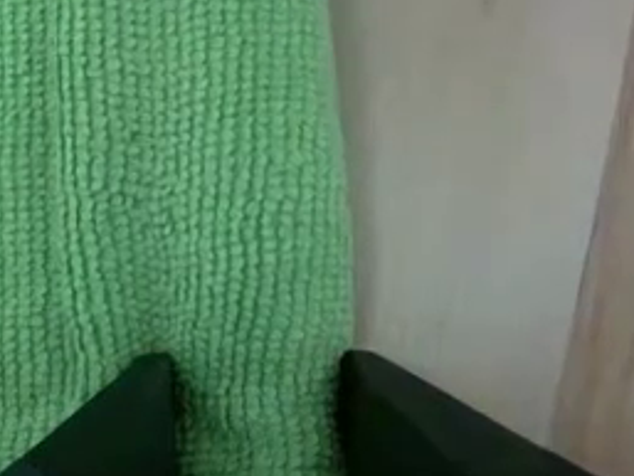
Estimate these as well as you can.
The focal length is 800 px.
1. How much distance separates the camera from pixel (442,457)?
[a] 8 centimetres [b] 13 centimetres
[a]
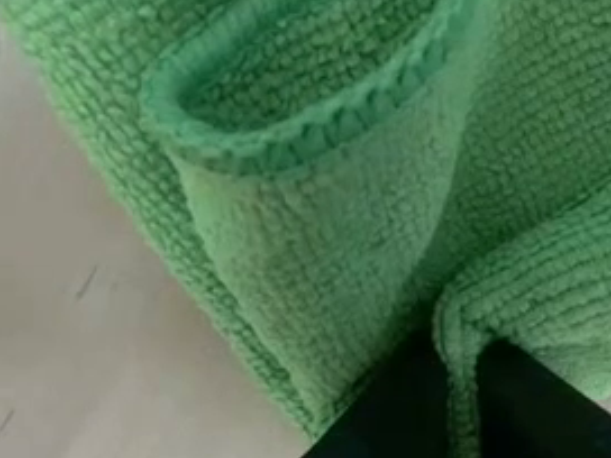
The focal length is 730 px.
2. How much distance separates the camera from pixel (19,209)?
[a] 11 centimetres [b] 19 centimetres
[a]
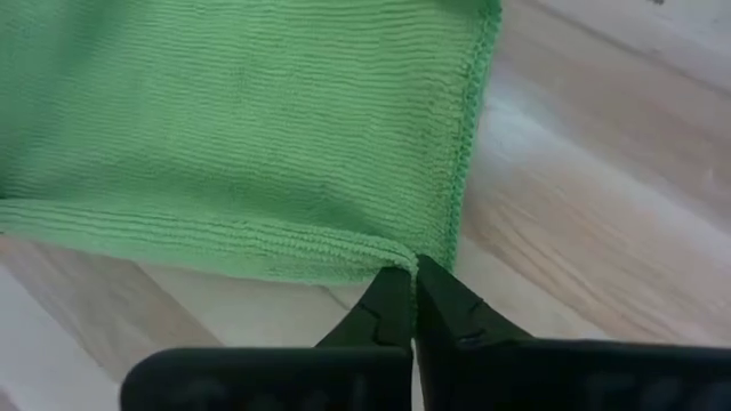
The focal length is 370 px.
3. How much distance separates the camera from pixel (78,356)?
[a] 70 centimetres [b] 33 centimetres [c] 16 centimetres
[c]
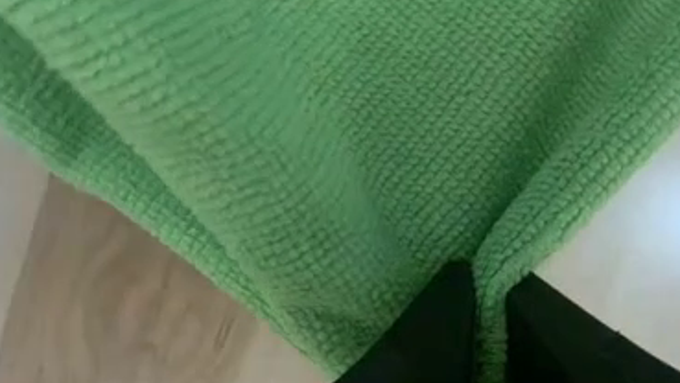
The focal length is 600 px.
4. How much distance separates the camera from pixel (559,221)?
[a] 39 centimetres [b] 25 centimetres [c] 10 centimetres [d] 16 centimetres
[c]
